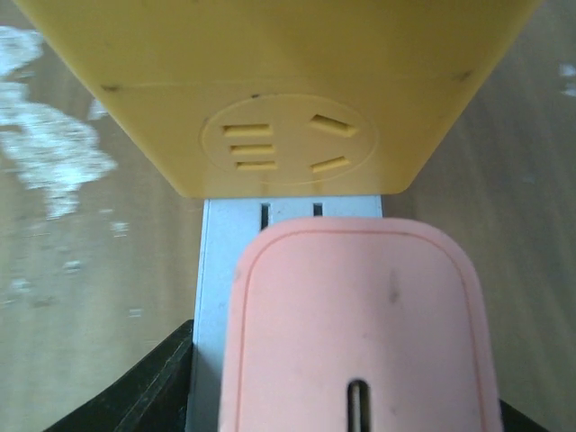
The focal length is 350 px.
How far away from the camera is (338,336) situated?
5.5cm

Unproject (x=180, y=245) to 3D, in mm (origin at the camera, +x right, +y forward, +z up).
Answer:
(-34, 111, -9)

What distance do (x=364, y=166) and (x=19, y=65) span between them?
14.1 cm

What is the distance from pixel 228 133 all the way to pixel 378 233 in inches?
1.23

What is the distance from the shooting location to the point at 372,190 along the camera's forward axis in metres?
0.08

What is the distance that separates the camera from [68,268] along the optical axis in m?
0.11

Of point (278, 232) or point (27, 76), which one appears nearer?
point (278, 232)

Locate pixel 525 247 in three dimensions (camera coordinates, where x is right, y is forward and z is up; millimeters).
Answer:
(76, 113, -10)

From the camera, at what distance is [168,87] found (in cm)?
5.1

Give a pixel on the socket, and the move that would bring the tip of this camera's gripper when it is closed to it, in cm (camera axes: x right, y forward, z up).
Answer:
[214, 288], offset (-1.8, -1.5, 1.7)

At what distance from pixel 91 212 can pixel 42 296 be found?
0.03m

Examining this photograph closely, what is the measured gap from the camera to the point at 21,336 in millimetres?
102

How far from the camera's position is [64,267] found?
108 millimetres

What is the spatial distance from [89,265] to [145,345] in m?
0.03

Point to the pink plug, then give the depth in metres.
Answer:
[360,332], 0.055 metres

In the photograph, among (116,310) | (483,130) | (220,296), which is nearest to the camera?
(220,296)

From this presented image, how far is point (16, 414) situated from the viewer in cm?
9.6

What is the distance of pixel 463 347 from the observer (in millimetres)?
54

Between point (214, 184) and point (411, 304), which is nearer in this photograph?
point (411, 304)
